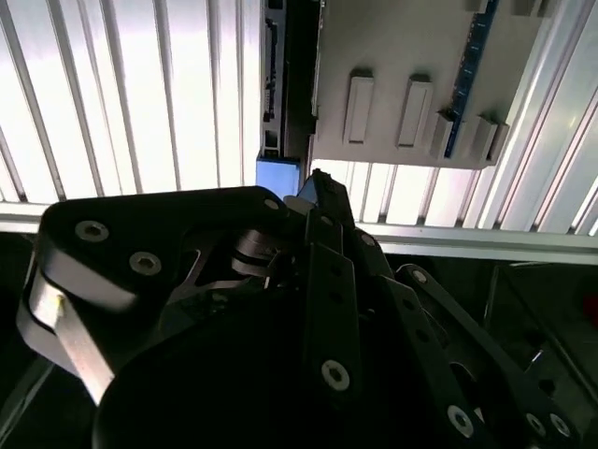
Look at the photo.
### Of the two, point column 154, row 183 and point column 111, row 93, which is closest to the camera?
Point column 111, row 93

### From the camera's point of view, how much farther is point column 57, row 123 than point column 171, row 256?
Approx. 24.1 cm

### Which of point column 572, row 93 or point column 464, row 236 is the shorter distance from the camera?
Point column 572, row 93

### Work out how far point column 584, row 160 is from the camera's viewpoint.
Approx. 33.2 cm

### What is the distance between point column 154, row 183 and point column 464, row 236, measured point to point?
Approx. 31.4 cm

